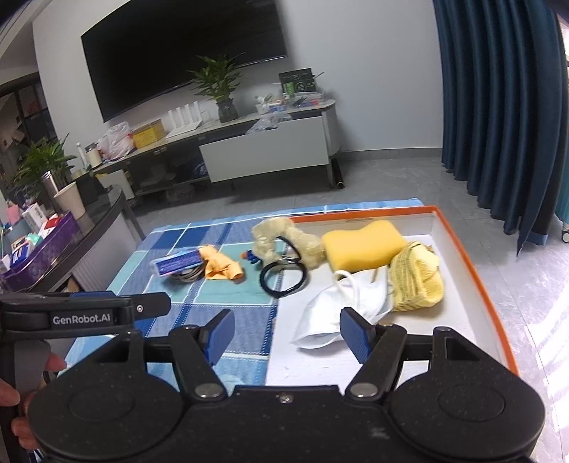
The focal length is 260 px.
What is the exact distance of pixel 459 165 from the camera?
1.15 metres

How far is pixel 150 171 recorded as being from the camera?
57.36 inches

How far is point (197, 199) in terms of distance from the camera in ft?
5.28

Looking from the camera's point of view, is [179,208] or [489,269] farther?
[179,208]

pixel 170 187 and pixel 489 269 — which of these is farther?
pixel 170 187

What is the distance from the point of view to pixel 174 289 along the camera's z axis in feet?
1.24

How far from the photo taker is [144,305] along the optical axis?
16.1 centimetres

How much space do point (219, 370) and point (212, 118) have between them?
1.59m

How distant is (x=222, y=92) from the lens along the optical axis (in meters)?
1.19

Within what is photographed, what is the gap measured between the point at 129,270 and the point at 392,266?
1.488 feet

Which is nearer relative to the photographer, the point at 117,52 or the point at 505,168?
the point at 505,168

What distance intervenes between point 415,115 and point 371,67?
400 mm

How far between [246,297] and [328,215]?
6.21 inches

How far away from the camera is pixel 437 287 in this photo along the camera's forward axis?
23.9cm

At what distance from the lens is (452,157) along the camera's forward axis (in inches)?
48.46

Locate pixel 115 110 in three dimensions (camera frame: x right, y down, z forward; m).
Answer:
(-1.231, -1.001, 1.404)

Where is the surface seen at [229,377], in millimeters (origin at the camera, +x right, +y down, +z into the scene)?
(-60, 133, 250)

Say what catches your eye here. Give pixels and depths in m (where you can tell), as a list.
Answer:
- dark glass counter [102, 215]
- orange-rimmed white tray [459, 297]: 0.258 m
- yellow striped cloth [416, 278]: 0.239 m
- black hair band [282, 278]
- tissue pack [177, 263]: 0.359 m
- blue checked cloth [199, 289]: 0.370 m
